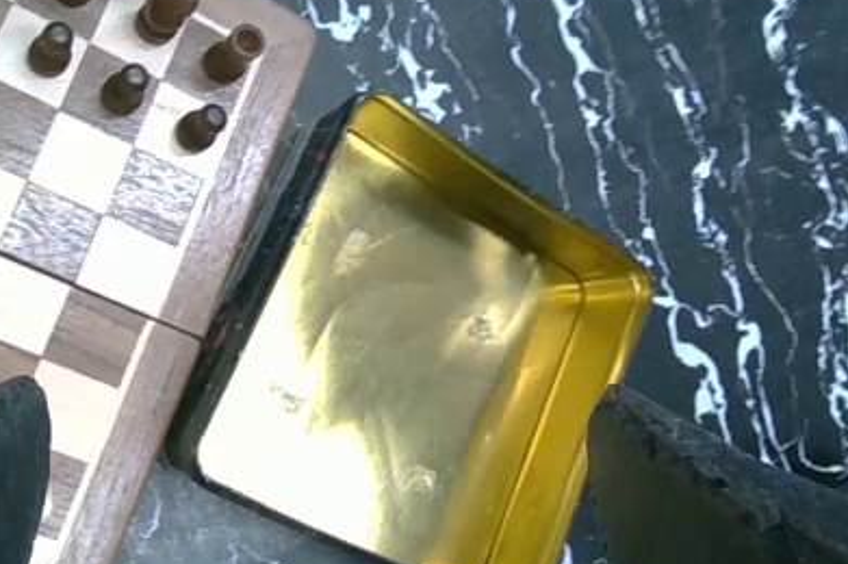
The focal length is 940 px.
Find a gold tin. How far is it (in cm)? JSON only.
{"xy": [413, 356], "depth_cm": 43.3}
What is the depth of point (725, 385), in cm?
51.8
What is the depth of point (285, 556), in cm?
40.3
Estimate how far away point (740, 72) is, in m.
0.541
